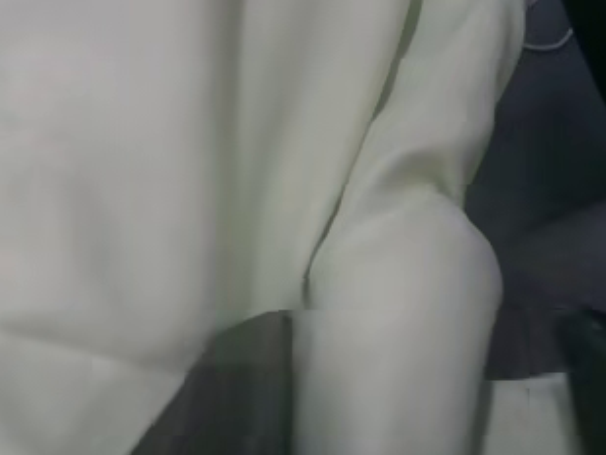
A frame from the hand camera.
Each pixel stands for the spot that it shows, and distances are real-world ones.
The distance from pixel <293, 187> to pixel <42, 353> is four centimetres.
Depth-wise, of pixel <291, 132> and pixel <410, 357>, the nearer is pixel <410, 357>.
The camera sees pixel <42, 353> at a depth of nine centimetres.
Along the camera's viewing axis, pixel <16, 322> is nine centimetres out.
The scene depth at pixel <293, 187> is eleven centimetres.
